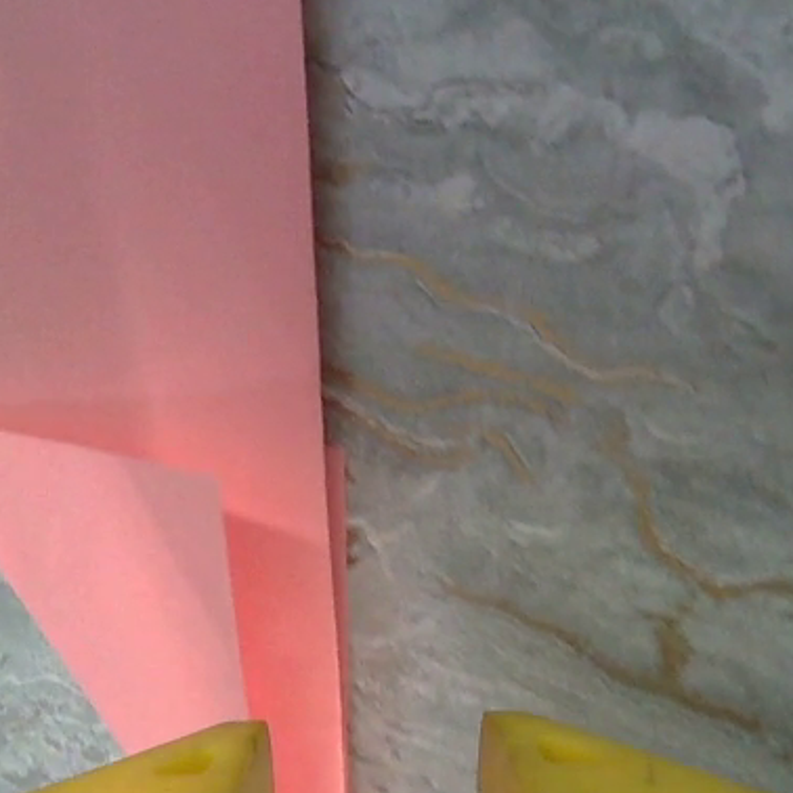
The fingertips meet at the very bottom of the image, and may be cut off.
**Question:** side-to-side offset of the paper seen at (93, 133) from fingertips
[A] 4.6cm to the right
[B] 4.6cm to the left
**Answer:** B

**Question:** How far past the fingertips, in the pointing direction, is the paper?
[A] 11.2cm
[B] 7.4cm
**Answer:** B

